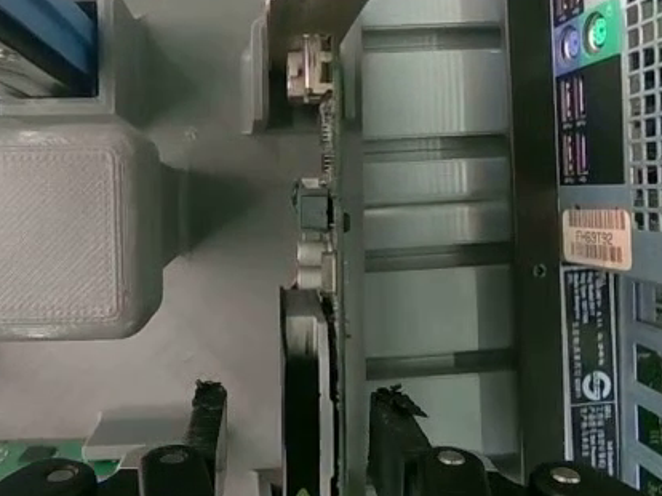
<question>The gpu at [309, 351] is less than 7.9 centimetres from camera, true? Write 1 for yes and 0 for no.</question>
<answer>0</answer>
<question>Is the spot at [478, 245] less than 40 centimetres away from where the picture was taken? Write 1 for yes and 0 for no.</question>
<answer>1</answer>
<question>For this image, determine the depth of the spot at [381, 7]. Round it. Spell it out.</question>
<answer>twenty-three centimetres</answer>
